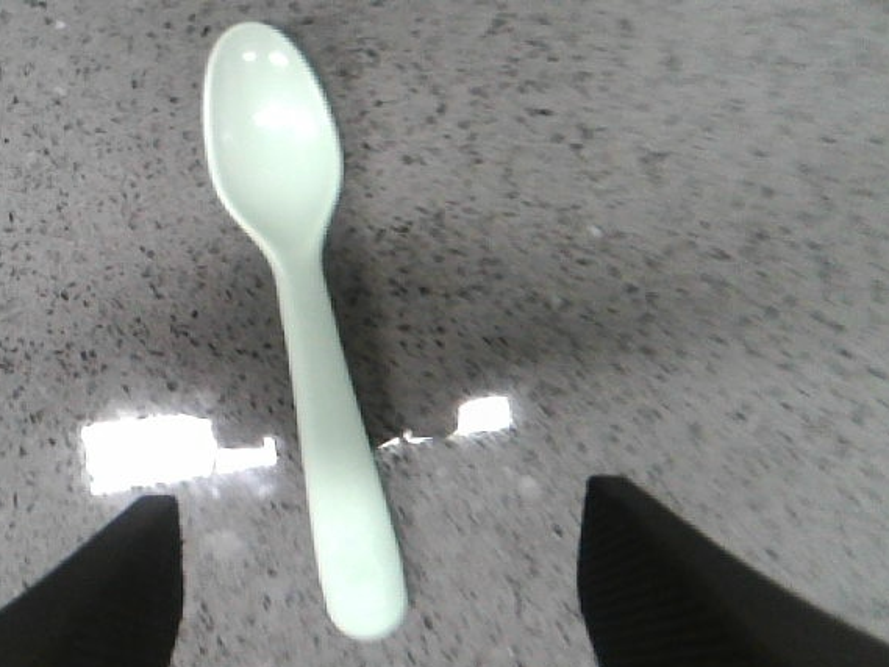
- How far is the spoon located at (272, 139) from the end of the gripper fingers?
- Approx. 106 millimeters
